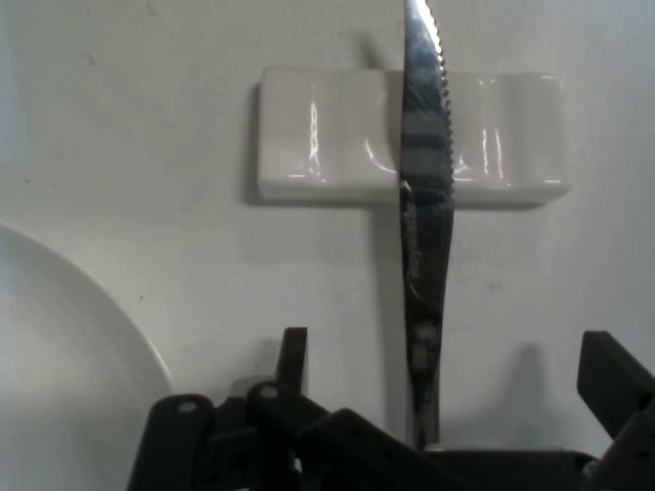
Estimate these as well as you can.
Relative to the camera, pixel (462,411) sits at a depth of 21.5 centimeters.
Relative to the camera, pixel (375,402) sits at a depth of 21.3 centimeters.
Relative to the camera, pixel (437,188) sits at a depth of 20.2 centimeters.
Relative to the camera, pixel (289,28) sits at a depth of 22.5 centimeters.
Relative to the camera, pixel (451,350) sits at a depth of 21.7 centimeters.
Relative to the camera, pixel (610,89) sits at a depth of 23.1 centimeters.
